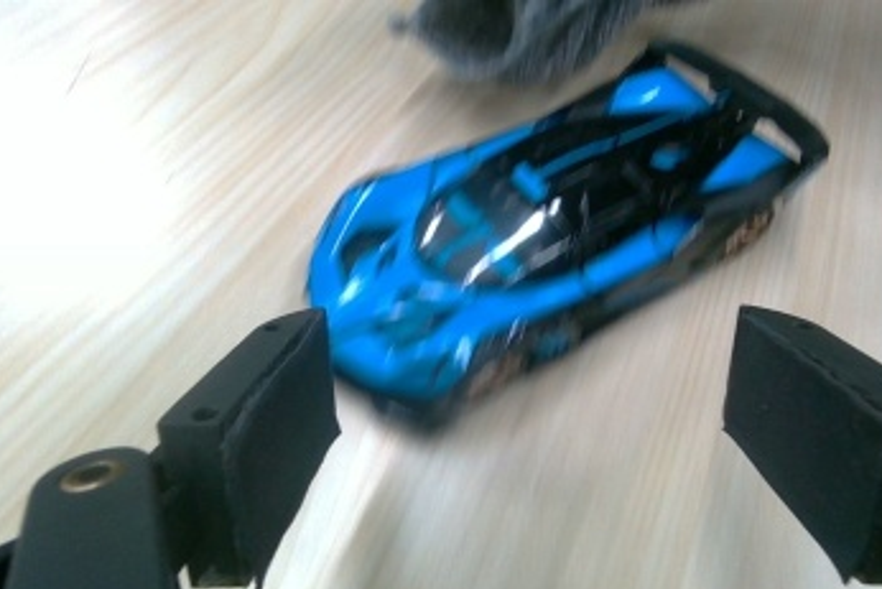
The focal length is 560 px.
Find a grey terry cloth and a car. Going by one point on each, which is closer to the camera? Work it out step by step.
Grey terry cloth: at (518, 42), depth ~ 18.5 cm
Car: at (493, 248), depth ~ 13.8 cm
Comparison: 13.8 < 18.5
Closer to the camera: car
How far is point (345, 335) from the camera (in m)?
0.13
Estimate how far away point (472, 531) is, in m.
0.12
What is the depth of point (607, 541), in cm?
12.5
